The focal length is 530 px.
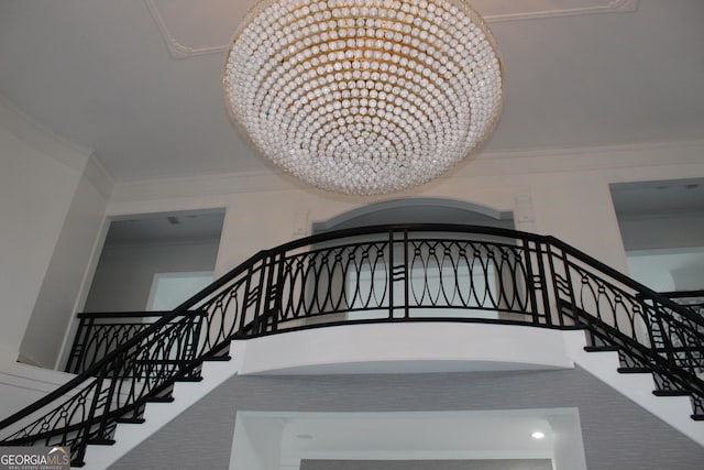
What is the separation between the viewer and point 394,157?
3010 mm

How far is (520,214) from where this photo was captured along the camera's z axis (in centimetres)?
671

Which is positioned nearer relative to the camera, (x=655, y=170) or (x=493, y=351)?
(x=493, y=351)

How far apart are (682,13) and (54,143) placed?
7420 mm

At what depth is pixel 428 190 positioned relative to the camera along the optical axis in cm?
707

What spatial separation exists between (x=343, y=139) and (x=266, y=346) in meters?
2.41

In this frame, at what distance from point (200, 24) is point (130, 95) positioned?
155cm

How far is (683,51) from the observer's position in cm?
556

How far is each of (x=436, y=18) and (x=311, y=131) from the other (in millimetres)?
863

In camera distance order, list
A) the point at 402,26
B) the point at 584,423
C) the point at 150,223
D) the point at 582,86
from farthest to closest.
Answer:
the point at 150,223 > the point at 582,86 > the point at 584,423 > the point at 402,26

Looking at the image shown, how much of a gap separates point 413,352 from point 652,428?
6.04ft

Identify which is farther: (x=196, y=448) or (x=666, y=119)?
(x=666, y=119)

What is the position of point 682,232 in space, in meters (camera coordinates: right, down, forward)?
(5.16, -0.03, 8.23)

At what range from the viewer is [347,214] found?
285 inches

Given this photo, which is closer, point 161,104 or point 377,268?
point 161,104

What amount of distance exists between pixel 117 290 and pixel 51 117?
3.57 meters

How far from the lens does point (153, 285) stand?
9.26 metres

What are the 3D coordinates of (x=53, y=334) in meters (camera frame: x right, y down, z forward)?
(-3.71, 1.23, 6.54)

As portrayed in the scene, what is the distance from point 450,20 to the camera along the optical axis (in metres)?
2.53

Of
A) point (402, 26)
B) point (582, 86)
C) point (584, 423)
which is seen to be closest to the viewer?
point (402, 26)

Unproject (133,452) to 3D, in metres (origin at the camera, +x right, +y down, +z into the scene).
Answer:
(-1.85, 1.85, 4.47)

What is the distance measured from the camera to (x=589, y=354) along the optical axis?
425cm

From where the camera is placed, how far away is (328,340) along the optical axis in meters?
4.35
